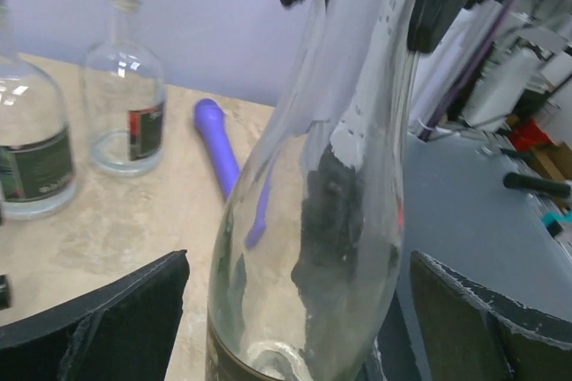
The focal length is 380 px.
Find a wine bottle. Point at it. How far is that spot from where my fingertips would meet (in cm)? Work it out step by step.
Where the fingertips would meet: at (298, 261), depth ~ 14.8 cm
Wine bottle: at (303, 276), depth ~ 12.7 cm
Ahead = object depth - fingertip depth = 12.7 - 14.8 = -2.1 cm
Right of the fingertips ~ 0.3 cm
Down from the fingertips ~ 0.2 cm
Straight-line distance = sqrt(ahead**2 + right**2 + down**2) = sqrt((-2.1)**2 + 0.3**2 + 0.2**2) = 2.1 cm
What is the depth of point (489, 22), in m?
0.66
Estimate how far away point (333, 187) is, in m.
0.11
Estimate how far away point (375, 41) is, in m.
0.10
